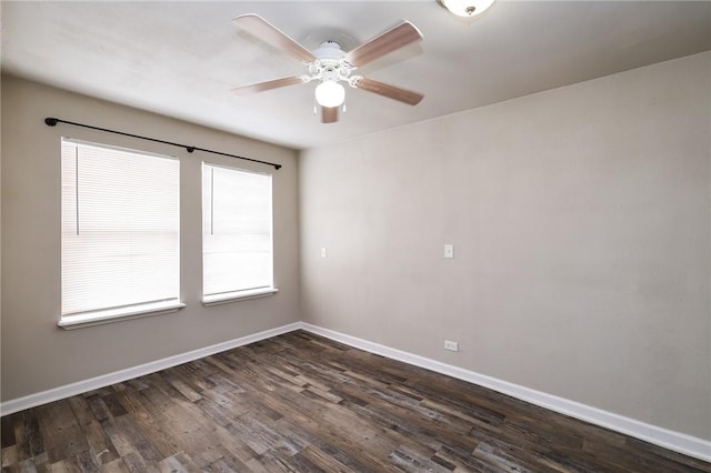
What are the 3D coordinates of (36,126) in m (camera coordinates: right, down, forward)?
(-2.55, -0.88, 2.50)

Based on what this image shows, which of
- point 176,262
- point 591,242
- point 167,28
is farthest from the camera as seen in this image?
point 176,262

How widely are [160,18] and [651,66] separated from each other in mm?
3086

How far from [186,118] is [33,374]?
2565 mm

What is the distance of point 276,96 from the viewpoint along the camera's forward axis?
2.62 metres

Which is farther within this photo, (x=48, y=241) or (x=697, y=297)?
(x=48, y=241)

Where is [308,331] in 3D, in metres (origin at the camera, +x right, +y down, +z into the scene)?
(-0.66, 1.33, 4.38)

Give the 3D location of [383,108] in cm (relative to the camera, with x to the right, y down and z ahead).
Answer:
(26, -118, 290)

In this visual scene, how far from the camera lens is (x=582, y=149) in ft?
7.80

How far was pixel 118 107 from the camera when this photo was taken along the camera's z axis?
9.50 ft

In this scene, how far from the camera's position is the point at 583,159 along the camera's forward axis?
238cm

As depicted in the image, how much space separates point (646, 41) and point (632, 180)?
2.84 ft

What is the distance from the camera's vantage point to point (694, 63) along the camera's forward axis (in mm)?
2000

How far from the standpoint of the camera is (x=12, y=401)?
239 centimetres

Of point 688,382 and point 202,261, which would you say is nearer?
point 688,382

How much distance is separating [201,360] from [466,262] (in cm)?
295

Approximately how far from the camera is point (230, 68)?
2.20 m

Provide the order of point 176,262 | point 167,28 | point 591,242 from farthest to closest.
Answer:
point 176,262 > point 591,242 > point 167,28

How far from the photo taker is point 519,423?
7.54 ft

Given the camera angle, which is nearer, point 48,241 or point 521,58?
point 521,58

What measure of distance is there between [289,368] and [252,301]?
111cm

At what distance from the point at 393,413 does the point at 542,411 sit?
1.17 metres

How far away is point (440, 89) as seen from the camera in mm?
2508
